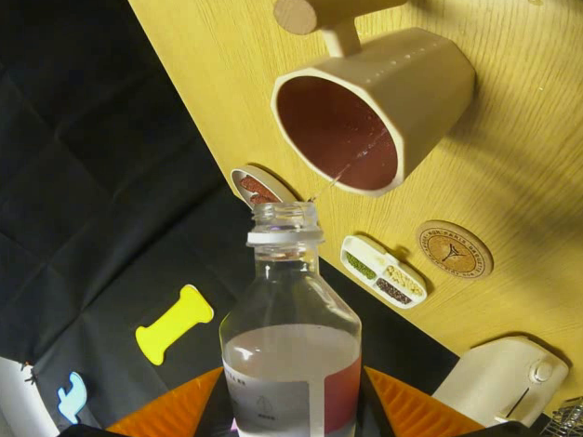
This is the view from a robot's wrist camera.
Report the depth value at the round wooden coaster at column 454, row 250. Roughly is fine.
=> 27 cm.
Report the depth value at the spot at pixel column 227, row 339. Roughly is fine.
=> 11 cm.
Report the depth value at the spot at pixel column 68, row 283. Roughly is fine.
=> 94 cm.
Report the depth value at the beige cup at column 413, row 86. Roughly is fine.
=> 10 cm.
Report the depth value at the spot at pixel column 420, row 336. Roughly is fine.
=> 60 cm.
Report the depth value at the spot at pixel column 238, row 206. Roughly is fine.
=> 103 cm.
